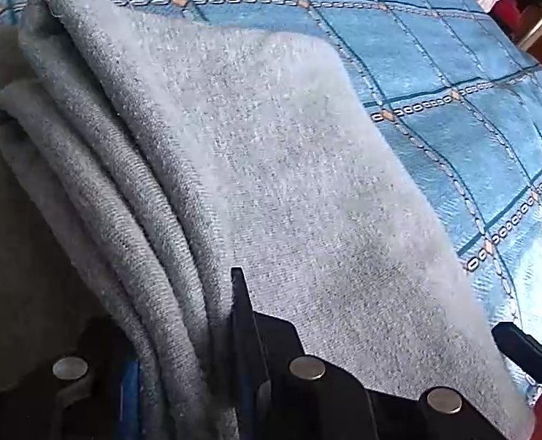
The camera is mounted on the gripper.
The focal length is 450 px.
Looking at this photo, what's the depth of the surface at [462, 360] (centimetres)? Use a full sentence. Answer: Looking through the camera, the surface at [462, 360] is about 18.2 cm away.
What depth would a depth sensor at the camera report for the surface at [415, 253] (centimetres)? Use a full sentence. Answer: The camera is separated from the surface at [415, 253] by 19.8 cm.
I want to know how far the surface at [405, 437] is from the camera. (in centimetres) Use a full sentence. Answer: The surface at [405, 437] lies at roughly 7.4 cm from the camera.
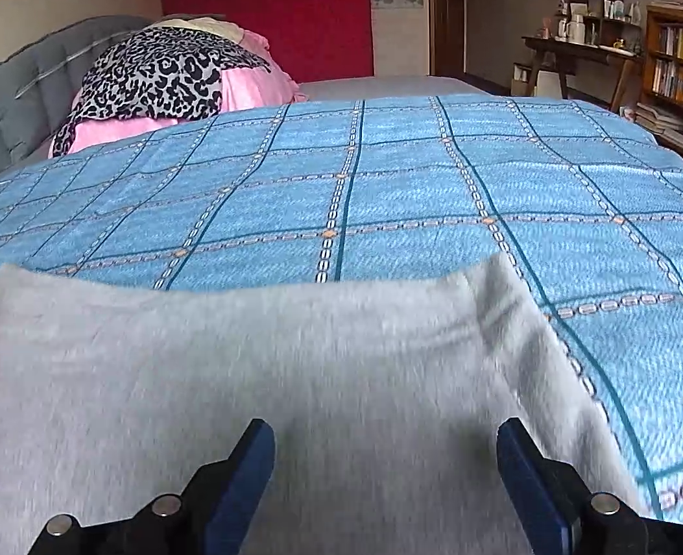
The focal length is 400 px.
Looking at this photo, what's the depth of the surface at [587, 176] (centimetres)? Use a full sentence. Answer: Looking through the camera, the surface at [587, 176] is about 37.6 cm away.
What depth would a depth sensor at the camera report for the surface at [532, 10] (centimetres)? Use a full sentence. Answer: The camera is separated from the surface at [532, 10] by 290.5 cm.
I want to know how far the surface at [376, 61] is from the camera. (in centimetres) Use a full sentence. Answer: The surface at [376, 61] lies at roughly 333.9 cm from the camera.
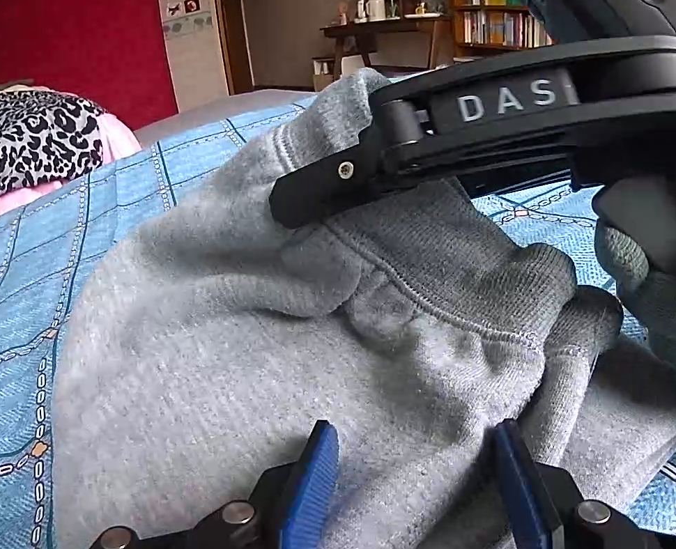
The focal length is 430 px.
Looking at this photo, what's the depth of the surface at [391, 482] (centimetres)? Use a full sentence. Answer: Looking through the camera, the surface at [391, 482] is about 10.5 cm away.
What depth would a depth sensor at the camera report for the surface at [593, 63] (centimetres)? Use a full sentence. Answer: The camera is separated from the surface at [593, 63] by 7.1 cm.
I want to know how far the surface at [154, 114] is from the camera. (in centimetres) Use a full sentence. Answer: The surface at [154, 114] lies at roughly 311.6 cm from the camera.
